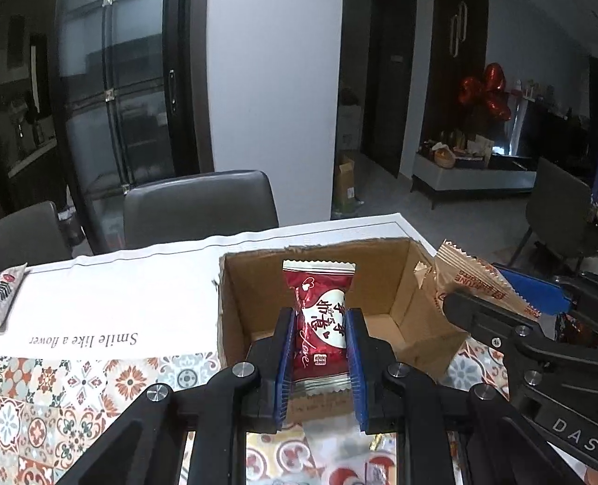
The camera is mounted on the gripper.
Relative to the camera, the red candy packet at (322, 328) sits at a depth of 11.2 centimetres.
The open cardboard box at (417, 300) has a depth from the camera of 33.6 centimetres.
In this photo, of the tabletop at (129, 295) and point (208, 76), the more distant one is point (208, 76).
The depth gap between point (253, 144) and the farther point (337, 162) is 26.0 centimetres.
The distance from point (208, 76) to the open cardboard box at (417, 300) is 117.1 centimetres.
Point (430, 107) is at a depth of 206.8 centimetres.
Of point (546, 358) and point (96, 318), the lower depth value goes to point (546, 358).
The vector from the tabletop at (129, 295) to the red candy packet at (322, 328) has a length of 47.8 centimetres.
